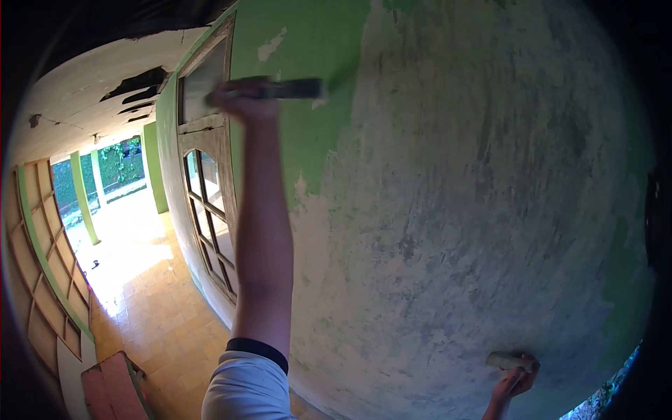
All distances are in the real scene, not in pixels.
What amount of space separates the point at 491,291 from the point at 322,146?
36.3 centimetres

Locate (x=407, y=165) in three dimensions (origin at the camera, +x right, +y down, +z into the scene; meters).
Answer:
(0.100, -0.075, 0.276)

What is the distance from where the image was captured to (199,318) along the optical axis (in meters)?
1.91

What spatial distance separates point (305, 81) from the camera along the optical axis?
0.30 m

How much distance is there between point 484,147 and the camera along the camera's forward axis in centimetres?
20.1

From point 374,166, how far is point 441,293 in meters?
0.23

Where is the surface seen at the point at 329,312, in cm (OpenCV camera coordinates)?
(-1.3, 23.8, 52.3)

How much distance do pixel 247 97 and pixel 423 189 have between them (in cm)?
29.3

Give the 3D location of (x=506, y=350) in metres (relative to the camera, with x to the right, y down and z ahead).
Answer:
(0.317, 0.238, 0.240)

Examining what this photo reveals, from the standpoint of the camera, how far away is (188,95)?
77.2cm

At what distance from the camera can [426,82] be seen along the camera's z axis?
0.704 ft

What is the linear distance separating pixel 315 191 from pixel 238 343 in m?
0.29

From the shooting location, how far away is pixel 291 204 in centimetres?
45.5

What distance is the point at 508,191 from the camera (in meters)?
0.20

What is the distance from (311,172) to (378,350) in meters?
0.44

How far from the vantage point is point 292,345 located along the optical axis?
80.7cm

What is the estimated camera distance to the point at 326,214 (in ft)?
1.33
